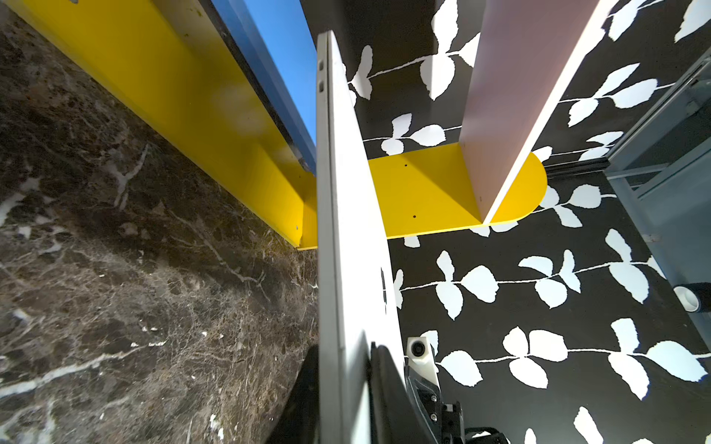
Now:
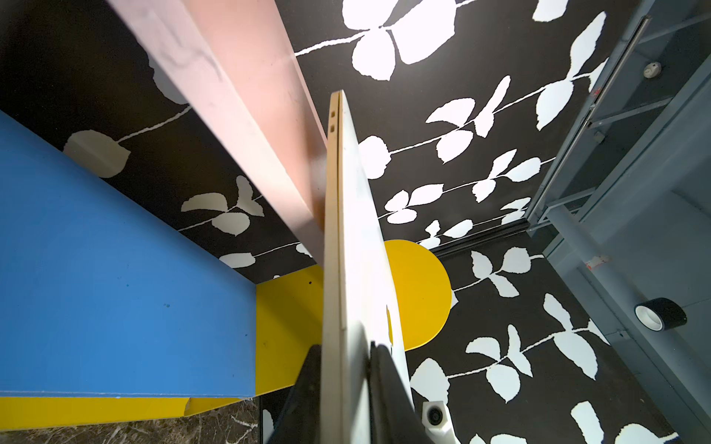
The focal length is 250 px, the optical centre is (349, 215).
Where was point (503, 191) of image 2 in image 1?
[599, 119]
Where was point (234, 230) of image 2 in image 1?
hidden
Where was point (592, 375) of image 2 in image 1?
[640, 300]
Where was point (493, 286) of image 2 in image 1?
[557, 216]
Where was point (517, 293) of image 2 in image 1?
[580, 225]
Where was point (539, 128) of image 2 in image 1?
[677, 38]
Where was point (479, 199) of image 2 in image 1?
[571, 122]
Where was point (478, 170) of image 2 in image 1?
[589, 85]
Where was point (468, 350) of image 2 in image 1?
[521, 264]
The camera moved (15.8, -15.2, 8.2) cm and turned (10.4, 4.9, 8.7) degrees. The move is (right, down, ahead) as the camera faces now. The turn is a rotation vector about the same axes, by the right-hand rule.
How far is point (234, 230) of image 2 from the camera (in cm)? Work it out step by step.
Same point in image 1: hidden, so can't triangulate
Estimated depth: about 57.8 cm
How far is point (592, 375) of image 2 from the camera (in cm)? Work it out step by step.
Same point in image 1: (640, 300)
Lens distortion: small, but non-square pixels can throw off triangulation
Estimated depth: about 61.9 cm
